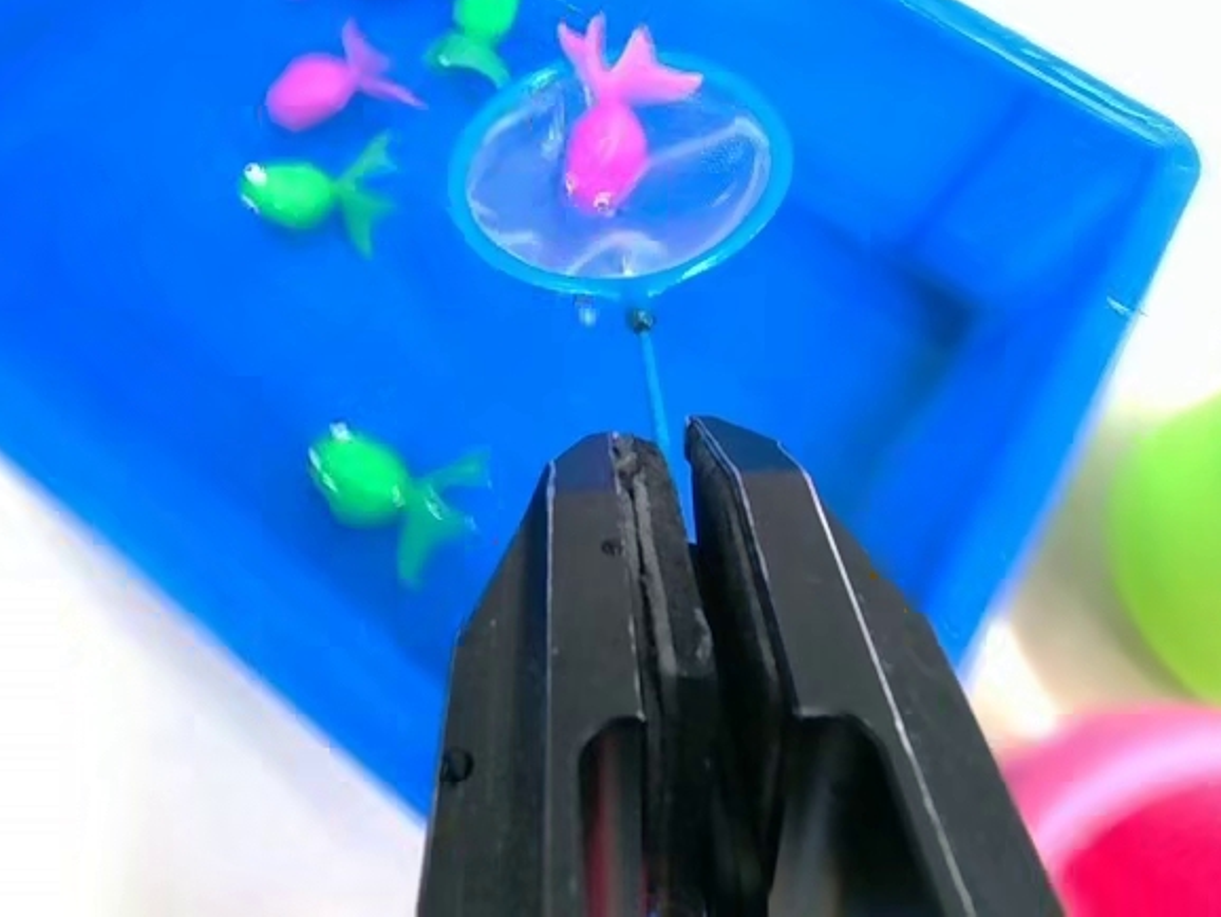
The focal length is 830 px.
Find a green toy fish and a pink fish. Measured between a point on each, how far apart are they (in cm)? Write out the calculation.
Green toy fish: pixel (489, 3), depth: about 23.6 cm
Pink fish: pixel (315, 83), depth: about 23.1 cm
Gap across the image: about 5.4 cm
Depth gap = 23.6 - 23.1 = 0.5 cm
Distance = sqrt(gap across the image^2 + depth gap^2) = sqrt(5.4^2 + 0.5^2) = 5.4 cm
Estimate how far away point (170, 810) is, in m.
0.17
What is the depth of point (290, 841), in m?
0.17
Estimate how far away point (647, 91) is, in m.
0.19
